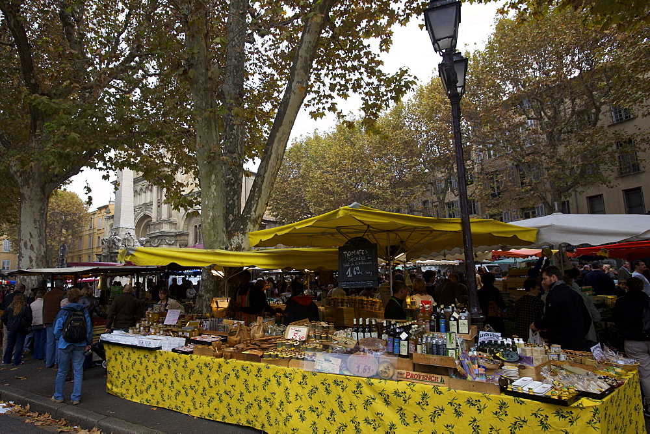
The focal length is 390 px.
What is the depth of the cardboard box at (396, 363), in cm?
394.1
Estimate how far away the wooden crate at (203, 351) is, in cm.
535.5
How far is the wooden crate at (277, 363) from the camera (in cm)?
461.7
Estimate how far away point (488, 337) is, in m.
4.359
